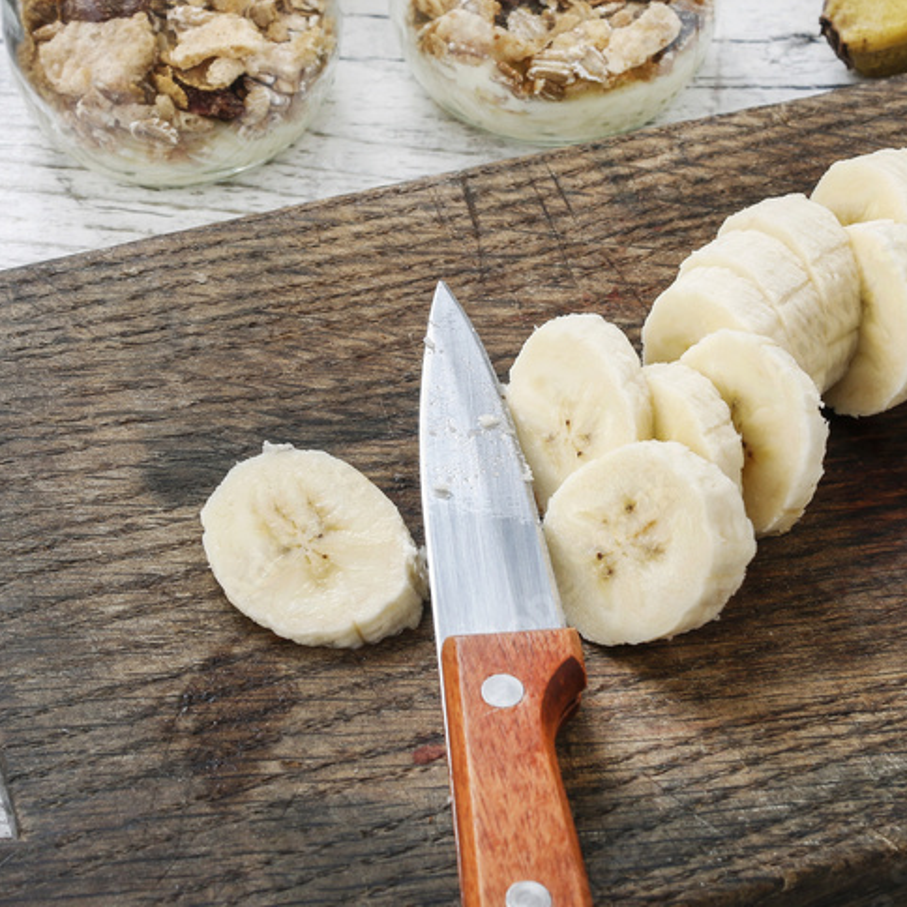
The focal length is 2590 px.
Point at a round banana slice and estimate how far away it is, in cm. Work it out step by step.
Location: (312, 550)
Edge pixels: (216, 488), (420, 619)
Apparent span = √((420 − 216)² + (619 − 488)²) = 242 px
True span ≈ 3.5 cm
Distance = focal length × true span ÷ apparent span = 2590 × 3.5 ÷ 242 = 37.5 cm
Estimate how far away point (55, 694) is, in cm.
37.4
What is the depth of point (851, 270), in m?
0.388
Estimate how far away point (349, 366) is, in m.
0.411
